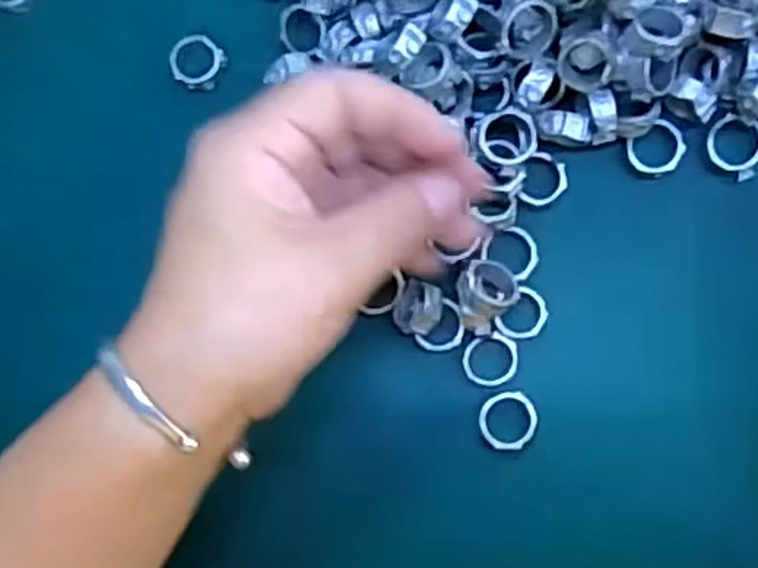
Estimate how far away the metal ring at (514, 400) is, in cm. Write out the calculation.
Edge pixels: (477, 421), (539, 421)
Actual span ~ 2.4 cm
Span in the image = 539 - 477 = 62 px
Focal length ~ 850 px
Depth = focal length * actual span / span in the image = 850 * 2.4 / 62 = 32.9 cm
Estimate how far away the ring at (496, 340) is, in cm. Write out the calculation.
Edge pixels: (461, 360), (518, 360)
Actual span ~ 2.2 cm
Span in the image = 518 - 461 = 57 px
Depth = focal length * actual span / span in the image = 850 * 2.2 / 57 = 32.8 cm
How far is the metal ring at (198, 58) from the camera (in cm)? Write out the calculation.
Edge pixels: (168, 61), (228, 61)
Actual span ~ 2.5 cm
Span in the image = 228 - 168 = 60 px
Depth = focal length * actual span / span in the image = 850 * 2.5 / 60 = 35.4 cm
